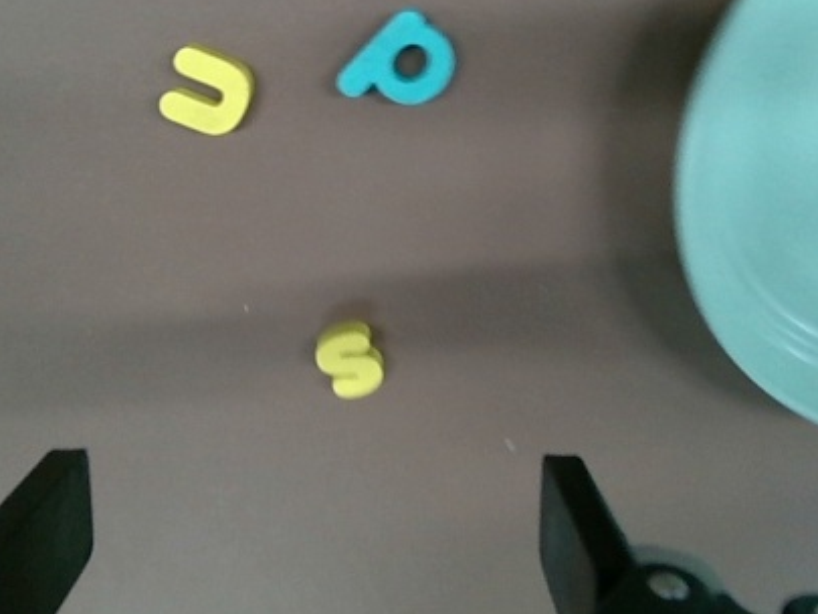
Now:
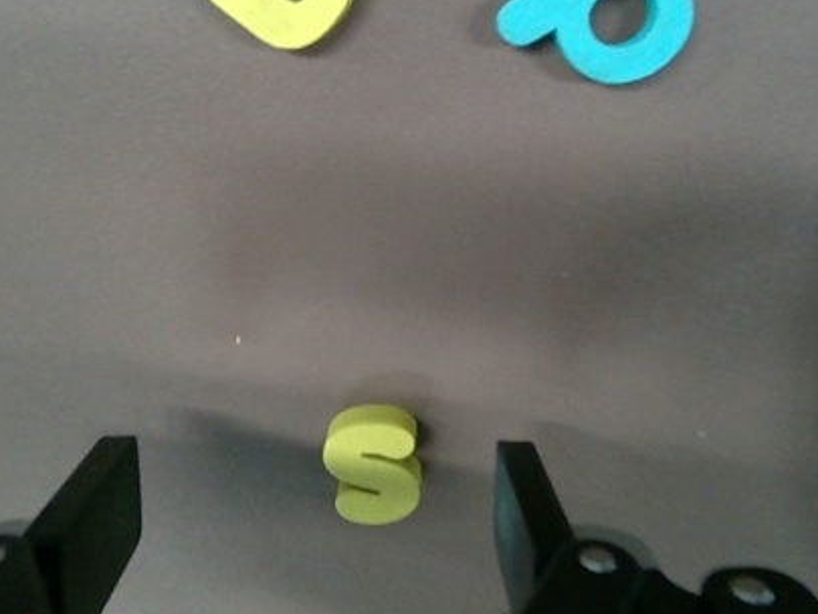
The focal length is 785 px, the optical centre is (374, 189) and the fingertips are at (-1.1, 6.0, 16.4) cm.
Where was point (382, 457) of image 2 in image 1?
[353, 354]
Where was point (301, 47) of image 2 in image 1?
[229, 130]
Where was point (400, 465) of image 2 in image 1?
[366, 356]
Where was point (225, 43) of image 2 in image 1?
[182, 137]
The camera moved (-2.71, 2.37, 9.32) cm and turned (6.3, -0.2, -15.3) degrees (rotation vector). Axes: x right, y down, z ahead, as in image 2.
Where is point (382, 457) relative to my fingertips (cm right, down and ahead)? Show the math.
In image 1: (353, 354)
Lens distortion: small
Without the rotation = (353, 354) rotated by (-6.3, 0.2, 15.3) degrees = (299, 434)
Shift in x = 299 - 382 = -83 px
Pixels from centre = 299 - 374 = -75 px
Depth = (focal length × move right - pixels from centre × move ahead) / shift = (785 × (-2.71) - (-75) × 9.32) / (-83) = (-2127.35 - (-699)) / (-83) = -1428.35 / (-83) = 17.2 cm
Right of the camera = (x - centre x) × depth / focal length = (382 - 374) × 17.2 / 785 = 0.2 cm
Down from the camera = (y - centre y) × depth / focal length = (457 - 189) × 17.2 / 785 = 5.9 cm
Offset = (right, down, depth) - fingertips = (0.2, 5.9, 17.2) - (-1.1, 6.0, 16.4) = (1.3, -0.1, 0.8) cm
Is that point where the fingertips would close? maybe
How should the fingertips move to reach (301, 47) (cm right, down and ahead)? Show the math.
In image 1: (229, 130)
Lens distortion: small
Without the rotation = (229, 130) rotated by (-6.3, 0.2, 15.3) degrees = (242, 180)
Shift in y = 180 - 47 = 133 px
Pixels from centre = 180 - 189 = -9 px
Depth = (focal length × move down - pixels from centre × move ahead) / shift = (785 × 2.37 - (-9) × 9.32) / 133 = (1860.45 - (-83.88)) / 133 = 1944.33 / 133 = 14.6 cm
Right of the camera = (x - centre x) × depth / focal length = (301 - 374) × 14.6 / 785 = -1.4 cm
Down from the camera = (y - centre y) × depth / focal length = (47 - 189) × 14.6 / 785 = -2.6 cm
Offset = (right, down, depth) - fingertips = (-1.4, -2.6, 14.6) - (-1.1, 6.0, 16.4) = (-0.3, -8.6, -1.8) cm
Is that point where the fingertips would close? no
